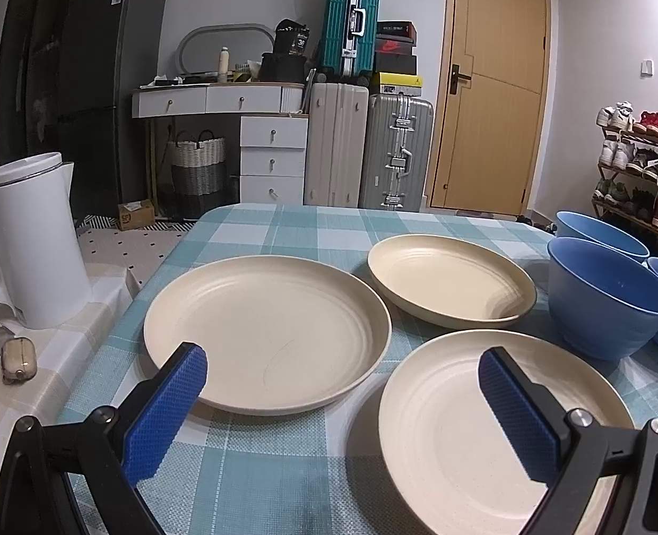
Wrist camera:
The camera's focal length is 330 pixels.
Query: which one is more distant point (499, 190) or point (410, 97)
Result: point (499, 190)
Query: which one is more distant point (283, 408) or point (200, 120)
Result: point (200, 120)
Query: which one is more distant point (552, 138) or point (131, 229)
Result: point (552, 138)
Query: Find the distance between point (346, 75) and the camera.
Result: 1.81 m
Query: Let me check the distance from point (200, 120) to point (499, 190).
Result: 2.64 m
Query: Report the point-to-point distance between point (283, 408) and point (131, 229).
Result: 2.13 m
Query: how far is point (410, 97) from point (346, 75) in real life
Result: 0.44 m
